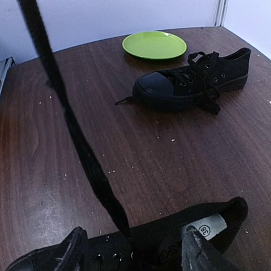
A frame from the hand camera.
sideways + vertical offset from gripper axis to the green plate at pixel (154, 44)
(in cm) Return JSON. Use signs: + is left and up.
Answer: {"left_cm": -5.3, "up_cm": 11.5}
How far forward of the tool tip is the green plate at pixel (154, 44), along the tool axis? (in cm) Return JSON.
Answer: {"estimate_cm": 42.2}
